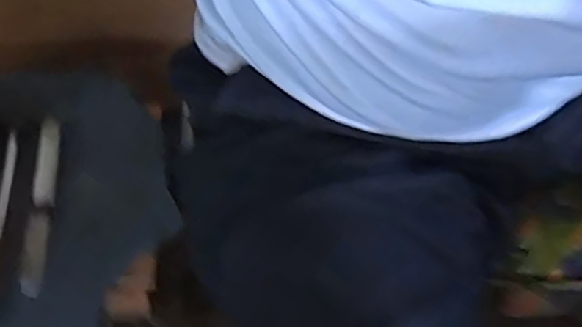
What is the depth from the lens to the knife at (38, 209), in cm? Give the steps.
Edges: (54, 119), (28, 298)
True size across the line of sight: about 20.4 cm
Size in pixels = sqrt((54 - 28)^2 + (298 - 119)^2) = 181 px
Focal length: about 590 px
Distance from the camera = focal length * true size / size in pixels = 590 * 20.4 / 181 = 66.5 cm
